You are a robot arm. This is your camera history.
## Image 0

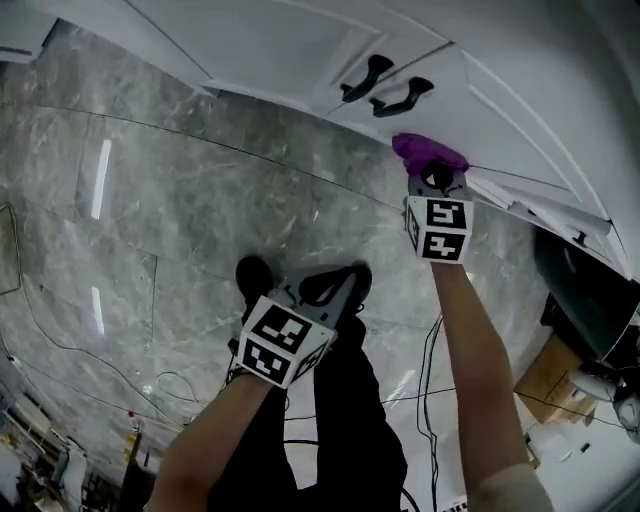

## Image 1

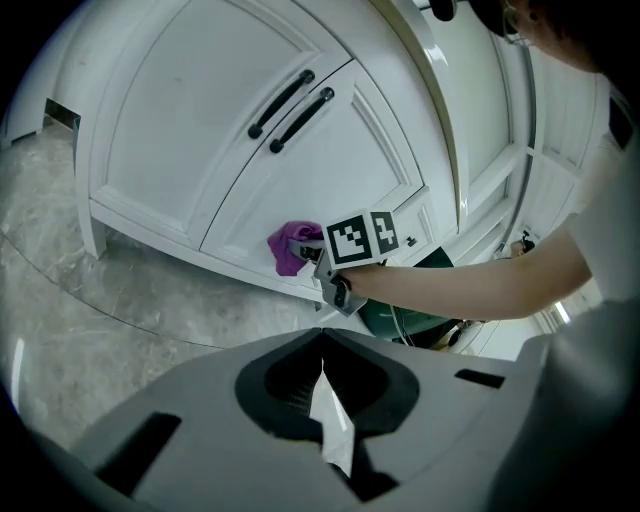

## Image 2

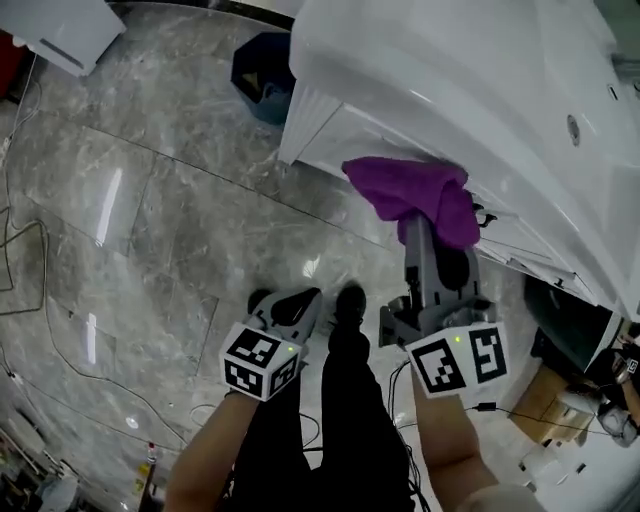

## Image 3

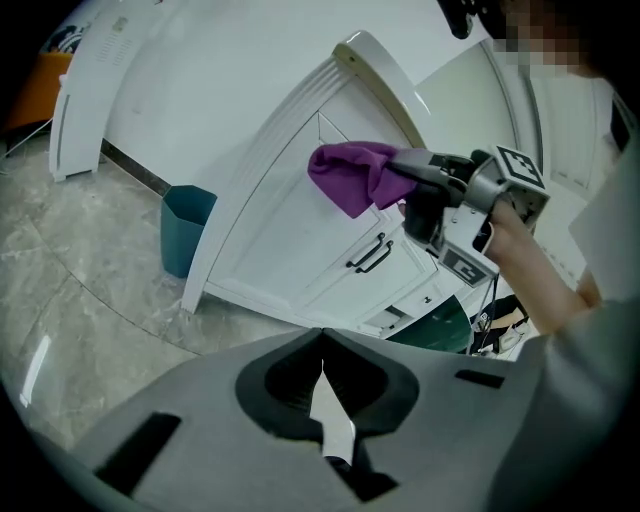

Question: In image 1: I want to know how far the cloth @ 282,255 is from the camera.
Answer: 30.3cm

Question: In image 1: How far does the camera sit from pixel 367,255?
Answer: 16.5cm

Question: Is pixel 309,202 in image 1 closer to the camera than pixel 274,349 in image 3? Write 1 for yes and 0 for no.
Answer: 0

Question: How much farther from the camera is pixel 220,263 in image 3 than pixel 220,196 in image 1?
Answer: 9.5cm

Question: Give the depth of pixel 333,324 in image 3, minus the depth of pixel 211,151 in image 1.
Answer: 40.3cm

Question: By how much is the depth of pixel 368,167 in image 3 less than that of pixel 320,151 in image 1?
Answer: 3.5cm

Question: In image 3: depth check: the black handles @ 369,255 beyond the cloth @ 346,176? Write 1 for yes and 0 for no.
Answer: 1

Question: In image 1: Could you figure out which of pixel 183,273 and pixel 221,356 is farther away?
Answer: Pixel 183,273

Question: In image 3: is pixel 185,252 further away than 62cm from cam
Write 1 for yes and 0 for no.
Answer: 0

